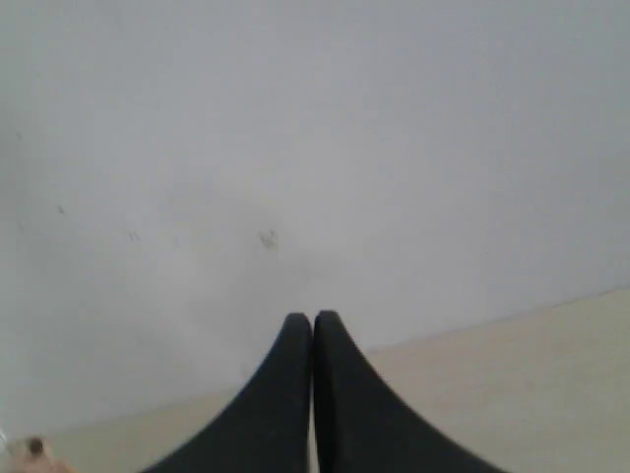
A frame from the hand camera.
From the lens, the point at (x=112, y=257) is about 73.0 centimeters away.
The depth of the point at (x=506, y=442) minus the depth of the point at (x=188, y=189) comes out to -21.4 centimeters.
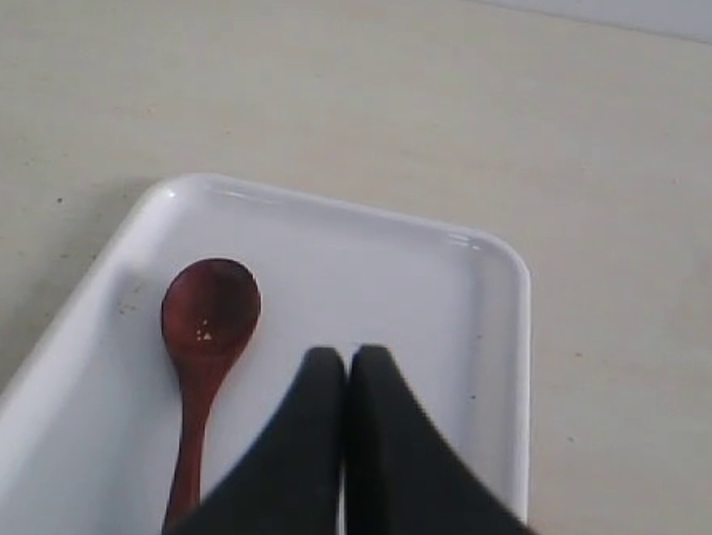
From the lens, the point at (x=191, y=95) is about 49.2 centimeters away.
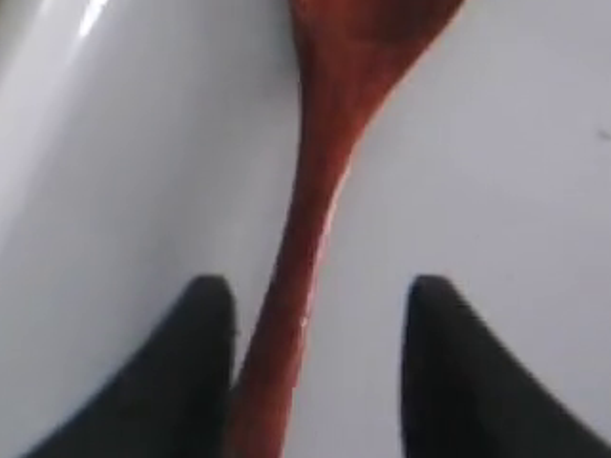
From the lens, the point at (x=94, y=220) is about 19.3 centimeters away.
